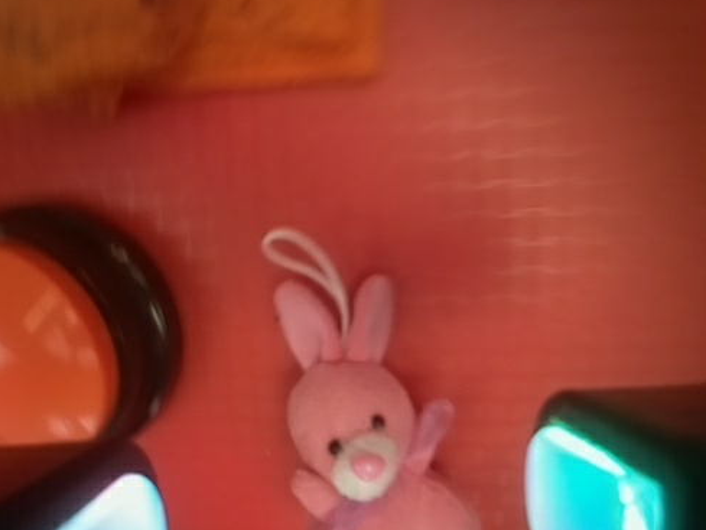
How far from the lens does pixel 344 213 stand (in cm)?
13.5

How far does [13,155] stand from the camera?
0.141 metres

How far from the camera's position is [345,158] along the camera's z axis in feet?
0.437

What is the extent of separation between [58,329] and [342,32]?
0.104 metres

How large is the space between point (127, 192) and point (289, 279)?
0.054 m

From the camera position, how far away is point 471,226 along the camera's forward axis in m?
0.133

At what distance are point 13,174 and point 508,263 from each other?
151 mm

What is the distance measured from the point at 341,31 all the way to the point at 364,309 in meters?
0.072

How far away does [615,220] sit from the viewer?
0.427 feet

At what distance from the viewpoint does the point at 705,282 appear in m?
0.131

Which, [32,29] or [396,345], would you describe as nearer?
[32,29]

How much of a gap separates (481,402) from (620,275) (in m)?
0.053

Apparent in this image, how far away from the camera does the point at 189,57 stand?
12.3cm

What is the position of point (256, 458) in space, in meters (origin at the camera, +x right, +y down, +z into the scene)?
(-0.032, 0.063, 0.150)

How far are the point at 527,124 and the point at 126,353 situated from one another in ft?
0.403

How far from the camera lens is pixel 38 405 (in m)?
0.119

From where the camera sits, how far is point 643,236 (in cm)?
13.0

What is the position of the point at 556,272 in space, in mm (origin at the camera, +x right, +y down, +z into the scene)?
(57, 2, 133)

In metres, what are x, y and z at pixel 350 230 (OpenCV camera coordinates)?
(-0.001, -0.010, 0.136)

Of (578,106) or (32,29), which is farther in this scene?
(578,106)

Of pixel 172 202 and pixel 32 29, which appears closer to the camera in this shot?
pixel 32 29
